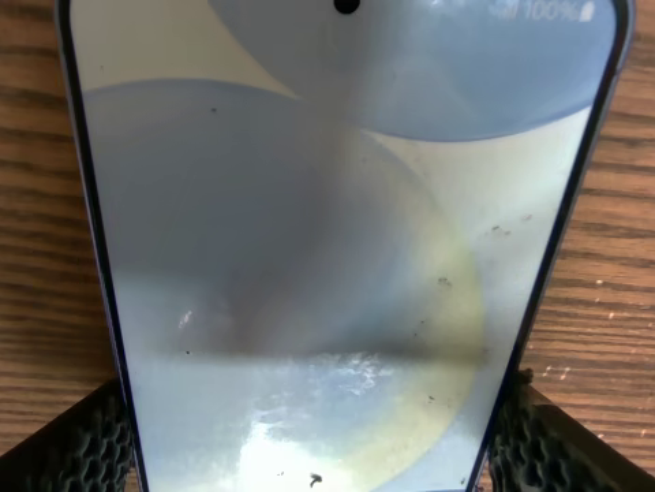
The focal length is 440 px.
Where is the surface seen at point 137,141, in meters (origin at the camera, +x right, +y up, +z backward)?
(-0.027, 0.015, -0.062)

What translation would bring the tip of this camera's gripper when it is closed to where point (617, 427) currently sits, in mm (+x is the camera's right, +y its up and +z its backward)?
(76, -9, -14)

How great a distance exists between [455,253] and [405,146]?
0.020 m

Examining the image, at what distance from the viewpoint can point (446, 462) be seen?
3.72 inches

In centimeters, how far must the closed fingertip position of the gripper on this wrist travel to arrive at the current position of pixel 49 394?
5.5

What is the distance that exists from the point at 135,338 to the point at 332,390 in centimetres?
3.7

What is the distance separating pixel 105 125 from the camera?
6.0 centimetres

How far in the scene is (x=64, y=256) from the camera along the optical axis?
3.14 inches

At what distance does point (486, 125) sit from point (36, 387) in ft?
0.344

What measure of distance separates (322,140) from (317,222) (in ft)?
0.041

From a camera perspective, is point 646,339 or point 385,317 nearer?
point 385,317

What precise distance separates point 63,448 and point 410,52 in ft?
0.256

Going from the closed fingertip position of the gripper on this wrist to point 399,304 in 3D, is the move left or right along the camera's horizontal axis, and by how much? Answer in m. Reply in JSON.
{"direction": "right", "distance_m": 0.020}

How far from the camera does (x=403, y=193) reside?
0.067m

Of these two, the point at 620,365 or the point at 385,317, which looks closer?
the point at 385,317

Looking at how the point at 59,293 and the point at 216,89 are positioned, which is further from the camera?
the point at 59,293

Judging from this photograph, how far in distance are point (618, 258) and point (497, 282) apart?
30mm

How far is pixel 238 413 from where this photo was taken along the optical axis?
8.5 centimetres

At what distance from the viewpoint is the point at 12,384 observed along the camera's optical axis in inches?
3.69

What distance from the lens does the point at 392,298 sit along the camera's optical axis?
0.248 feet

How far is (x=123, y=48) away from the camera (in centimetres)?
5.6

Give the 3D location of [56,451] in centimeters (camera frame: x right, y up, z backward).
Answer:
(-4.2, -3.2, -6.5)

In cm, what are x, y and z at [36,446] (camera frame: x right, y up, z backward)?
(-4.4, -3.0, -6.3)

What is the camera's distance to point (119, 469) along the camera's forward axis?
0.280 feet
